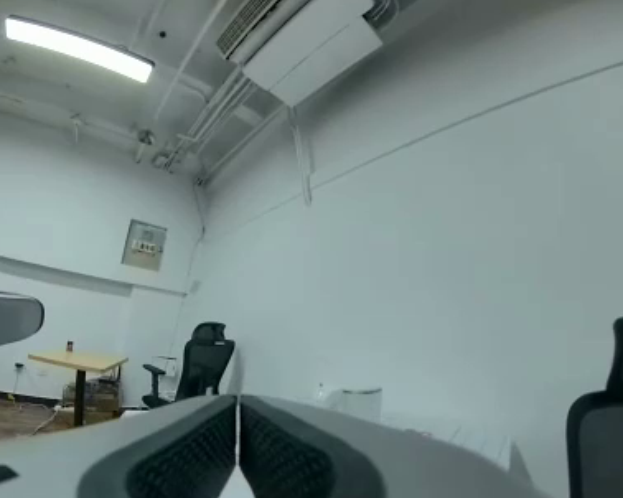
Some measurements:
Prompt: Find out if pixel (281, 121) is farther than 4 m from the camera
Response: no

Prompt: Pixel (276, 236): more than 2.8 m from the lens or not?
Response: no

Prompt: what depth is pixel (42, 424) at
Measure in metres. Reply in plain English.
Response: The picture puts pixel (42, 424) at a depth of 0.91 m.

